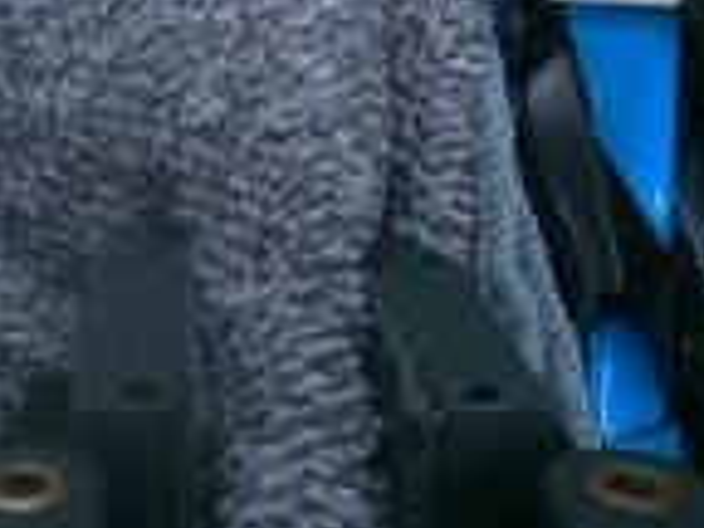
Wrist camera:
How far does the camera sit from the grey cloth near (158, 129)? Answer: about 8.8 centimetres
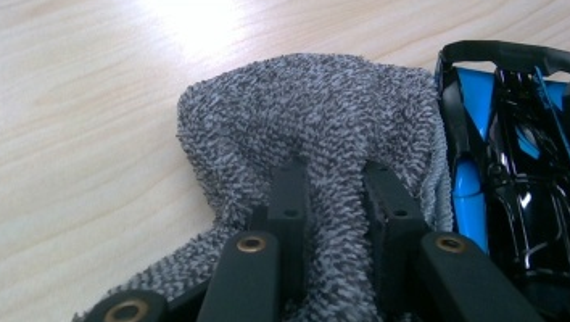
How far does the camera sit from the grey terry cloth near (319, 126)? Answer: about 9.0 centimetres
